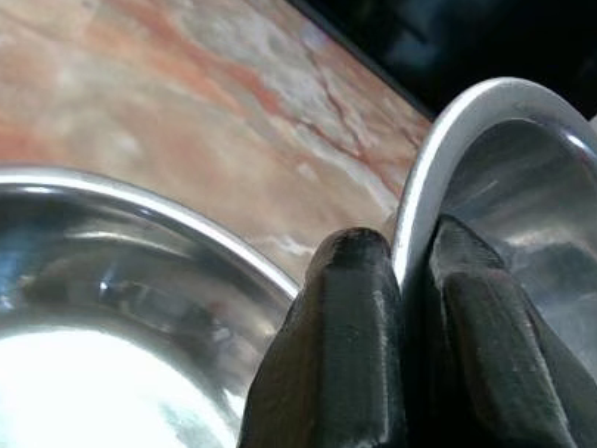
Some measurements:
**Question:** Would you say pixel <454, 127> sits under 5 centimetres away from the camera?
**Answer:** No

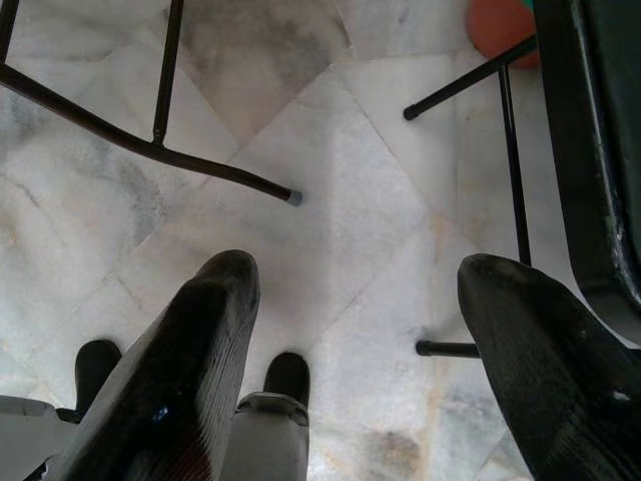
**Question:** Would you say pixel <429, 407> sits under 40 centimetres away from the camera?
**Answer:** No

